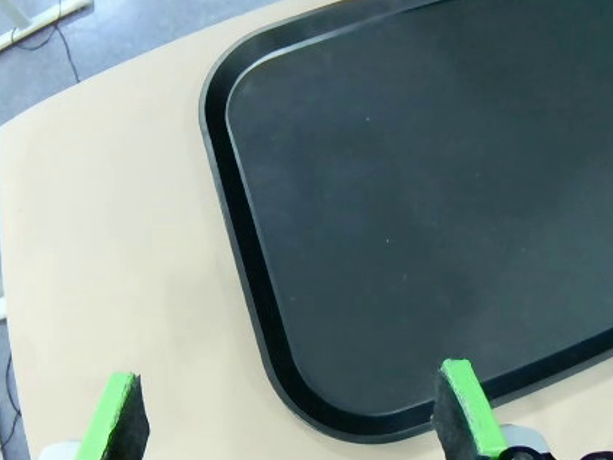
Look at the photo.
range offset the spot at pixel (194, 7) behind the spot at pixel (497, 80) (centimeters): 118.5
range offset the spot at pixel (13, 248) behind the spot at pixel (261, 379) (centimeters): 5.1
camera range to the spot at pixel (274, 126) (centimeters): 32.2
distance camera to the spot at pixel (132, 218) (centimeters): 32.3
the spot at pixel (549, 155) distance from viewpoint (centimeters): 28.9
